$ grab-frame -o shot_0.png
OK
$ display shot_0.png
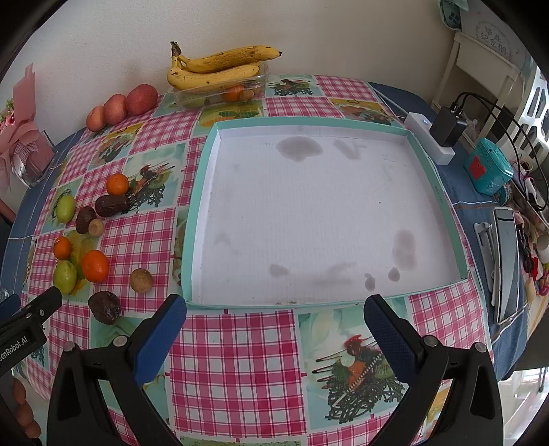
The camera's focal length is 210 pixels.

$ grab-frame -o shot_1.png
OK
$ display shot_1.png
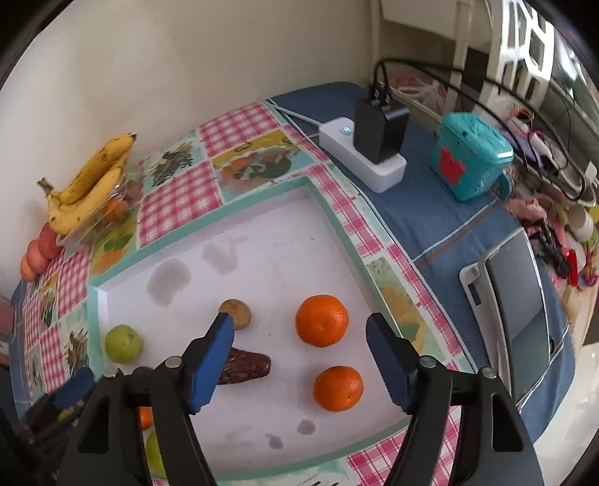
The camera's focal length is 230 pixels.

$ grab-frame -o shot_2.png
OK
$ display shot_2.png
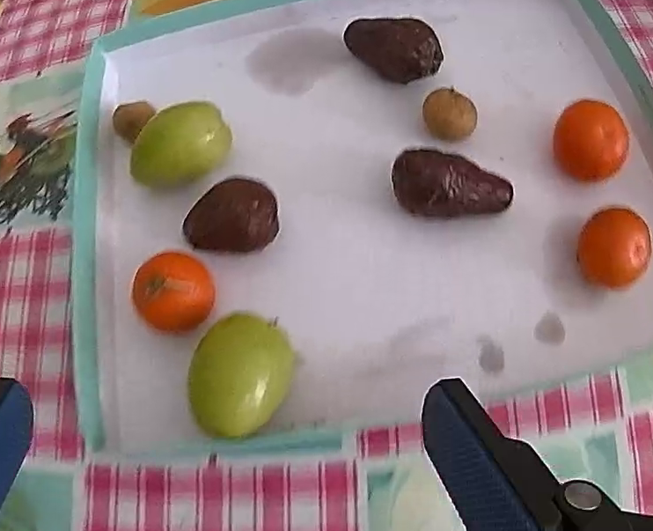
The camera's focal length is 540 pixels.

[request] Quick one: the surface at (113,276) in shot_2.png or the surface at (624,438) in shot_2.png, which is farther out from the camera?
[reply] surface at (113,276) in shot_2.png
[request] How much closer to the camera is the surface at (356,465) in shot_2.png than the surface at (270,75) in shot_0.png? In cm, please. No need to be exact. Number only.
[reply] 18
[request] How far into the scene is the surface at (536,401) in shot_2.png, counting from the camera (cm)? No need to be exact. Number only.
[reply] 21
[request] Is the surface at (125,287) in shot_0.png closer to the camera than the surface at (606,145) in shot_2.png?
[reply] yep
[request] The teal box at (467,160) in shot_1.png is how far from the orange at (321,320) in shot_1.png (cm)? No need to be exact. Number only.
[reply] 22
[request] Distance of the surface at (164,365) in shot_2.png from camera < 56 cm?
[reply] yep
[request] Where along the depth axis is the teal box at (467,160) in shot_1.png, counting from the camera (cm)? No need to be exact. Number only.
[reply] 17
